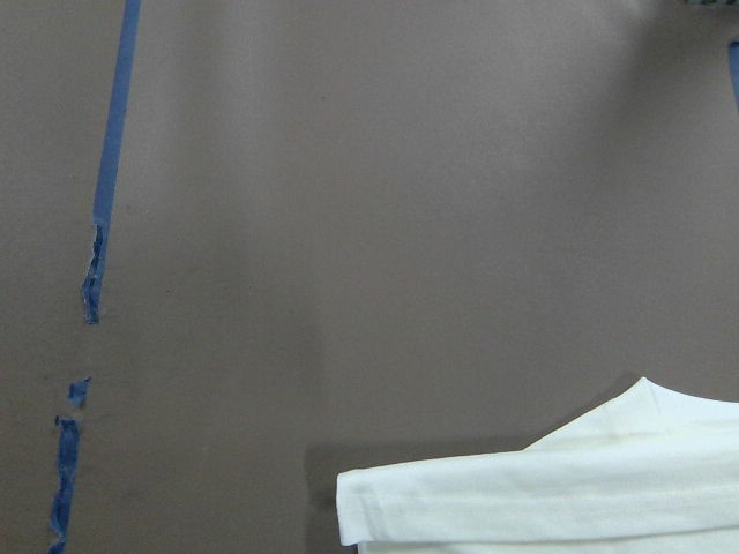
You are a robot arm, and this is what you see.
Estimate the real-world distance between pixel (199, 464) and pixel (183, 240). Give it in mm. Estimated: 118 mm.
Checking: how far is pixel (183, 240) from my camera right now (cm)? Somewhere near 29.5 cm.
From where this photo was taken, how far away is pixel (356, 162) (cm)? Pixel (356, 162) sits about 31.8 cm away.
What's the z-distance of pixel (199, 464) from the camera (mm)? Its depth is about 262 mm.
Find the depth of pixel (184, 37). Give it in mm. It's about 334 mm away.
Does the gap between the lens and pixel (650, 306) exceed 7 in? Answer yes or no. yes
